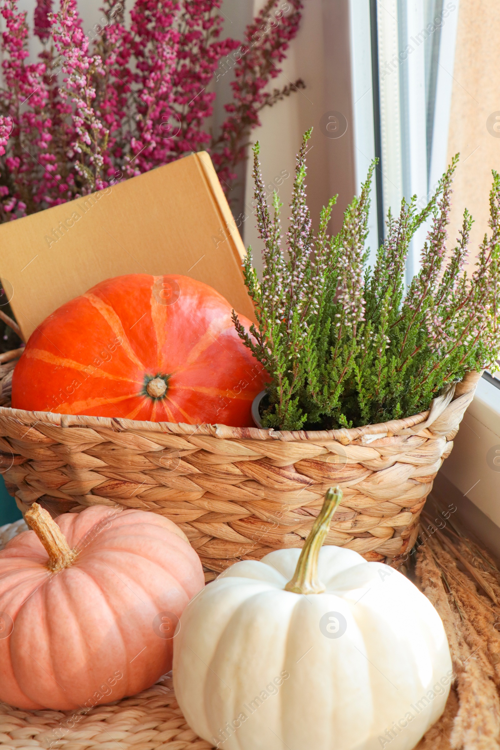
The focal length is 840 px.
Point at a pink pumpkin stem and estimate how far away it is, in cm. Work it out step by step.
Position in the image: (50, 538)
Edge pixels: (31, 505), (67, 567)
Apparent span = √((67 - 31)² + (567 - 505)²) = 72 px
Physical span ≈ 4.1 cm
Depth = focal length × physical span / apparent span = 840 × 4.1 / 72 = 47.8 cm
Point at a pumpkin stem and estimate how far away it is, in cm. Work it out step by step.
Position in the image: (313, 548)
Edge pixels: (300, 593), (336, 487)
Apparent span = √((336 - 300)² + (593 - 487)²) = 112 px
Physical span ≈ 5.9 cm
Depth = focal length × physical span / apparent span = 840 × 5.9 / 112 = 44.2 cm
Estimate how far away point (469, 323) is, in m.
0.505
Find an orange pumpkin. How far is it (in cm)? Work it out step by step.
Position in the image: (140, 355)
Edge pixels: (21, 357), (252, 357)
Apparent span = 252 - 21 = 231 px
Physical span ≈ 16.2 cm
Depth = focal length × physical span / apparent span = 840 × 16.2 / 231 = 58.9 cm
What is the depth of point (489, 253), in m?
0.496
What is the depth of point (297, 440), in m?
0.496
